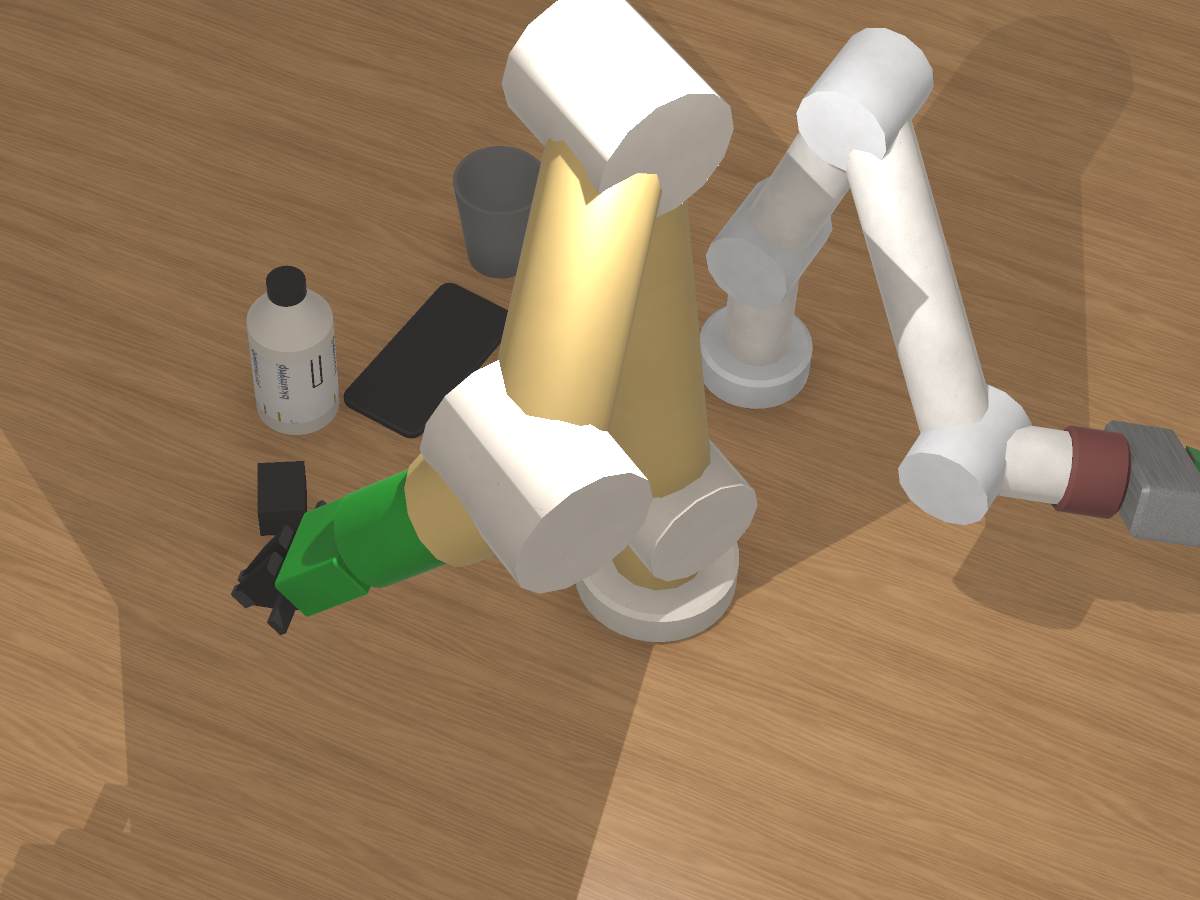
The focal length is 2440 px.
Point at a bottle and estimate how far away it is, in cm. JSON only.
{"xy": [293, 355], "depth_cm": 186.0}
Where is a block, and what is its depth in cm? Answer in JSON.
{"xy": [281, 496], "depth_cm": 186.2}
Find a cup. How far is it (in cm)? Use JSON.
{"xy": [495, 206], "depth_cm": 205.6}
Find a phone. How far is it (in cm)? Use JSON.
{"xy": [427, 359], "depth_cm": 197.9}
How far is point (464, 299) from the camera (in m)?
2.020
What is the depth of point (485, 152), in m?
2.013
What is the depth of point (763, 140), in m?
2.156
